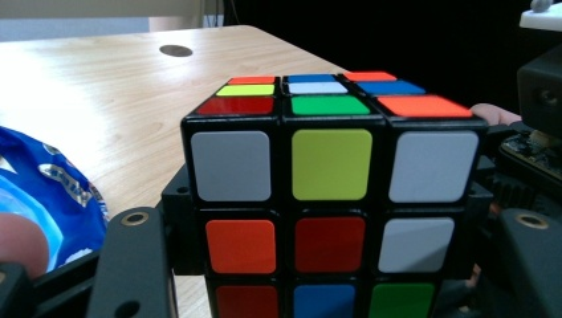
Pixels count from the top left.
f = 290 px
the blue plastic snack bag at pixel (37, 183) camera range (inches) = 7.5
